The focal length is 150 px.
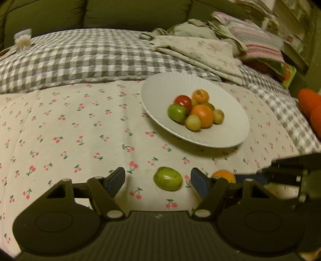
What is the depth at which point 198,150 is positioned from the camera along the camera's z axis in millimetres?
233

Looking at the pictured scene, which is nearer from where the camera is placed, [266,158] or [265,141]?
[266,158]

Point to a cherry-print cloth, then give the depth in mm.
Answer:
(70,130), 211 mm

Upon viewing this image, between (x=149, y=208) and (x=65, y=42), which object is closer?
(x=149, y=208)

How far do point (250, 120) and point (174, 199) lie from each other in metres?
0.276

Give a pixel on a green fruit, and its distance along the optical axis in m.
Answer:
(168,178), 0.171 m

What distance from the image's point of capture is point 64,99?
253mm

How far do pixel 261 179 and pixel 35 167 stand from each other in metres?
0.295

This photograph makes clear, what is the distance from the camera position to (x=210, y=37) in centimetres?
52.2

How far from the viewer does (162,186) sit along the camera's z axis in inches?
6.81

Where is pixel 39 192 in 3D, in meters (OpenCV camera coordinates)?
(-0.152, 0.073, 0.136)

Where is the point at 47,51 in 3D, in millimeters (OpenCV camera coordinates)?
(-291, -220, 263)

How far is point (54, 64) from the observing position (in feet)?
0.856

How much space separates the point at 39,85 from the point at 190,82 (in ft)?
1.177

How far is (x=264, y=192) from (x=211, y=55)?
0.532 metres

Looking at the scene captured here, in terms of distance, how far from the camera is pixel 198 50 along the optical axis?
18.65 inches

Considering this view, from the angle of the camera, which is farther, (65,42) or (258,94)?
(258,94)

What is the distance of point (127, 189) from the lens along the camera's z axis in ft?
0.559

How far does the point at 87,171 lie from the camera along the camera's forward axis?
17.5 cm
